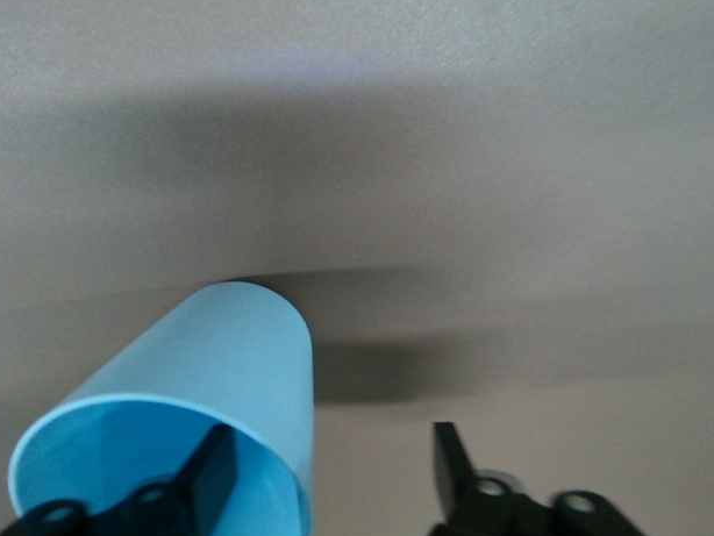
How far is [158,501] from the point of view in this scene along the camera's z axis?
0.107 metres

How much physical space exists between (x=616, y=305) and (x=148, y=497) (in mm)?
175

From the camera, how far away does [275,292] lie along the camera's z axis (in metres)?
0.181

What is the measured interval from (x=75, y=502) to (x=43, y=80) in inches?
5.18

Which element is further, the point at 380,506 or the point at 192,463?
the point at 380,506

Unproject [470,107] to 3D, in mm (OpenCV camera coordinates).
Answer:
(38, -54, 150)

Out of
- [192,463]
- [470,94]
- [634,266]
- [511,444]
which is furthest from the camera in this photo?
[511,444]

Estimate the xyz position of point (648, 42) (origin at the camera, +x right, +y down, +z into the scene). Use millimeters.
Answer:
(92, -71, 140)

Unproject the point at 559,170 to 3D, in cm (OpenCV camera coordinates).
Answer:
(7.2, -3.4, 15.7)

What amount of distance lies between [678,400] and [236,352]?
0.192 metres

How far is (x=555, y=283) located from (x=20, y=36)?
204 mm

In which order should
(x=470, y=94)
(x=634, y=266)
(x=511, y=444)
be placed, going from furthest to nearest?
1. (x=511, y=444)
2. (x=634, y=266)
3. (x=470, y=94)

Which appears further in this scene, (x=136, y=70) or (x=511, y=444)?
(x=511, y=444)

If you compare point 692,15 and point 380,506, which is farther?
point 380,506

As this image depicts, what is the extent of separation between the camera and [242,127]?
155mm

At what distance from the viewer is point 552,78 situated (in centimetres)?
14.5

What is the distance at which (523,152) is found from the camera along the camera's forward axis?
0.155 m

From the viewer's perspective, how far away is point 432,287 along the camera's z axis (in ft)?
0.581

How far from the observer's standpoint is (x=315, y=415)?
0.205m

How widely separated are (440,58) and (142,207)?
0.385 feet

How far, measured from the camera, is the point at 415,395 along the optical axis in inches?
7.82

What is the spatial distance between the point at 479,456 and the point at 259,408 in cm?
13.5

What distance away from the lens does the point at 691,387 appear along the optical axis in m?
0.193
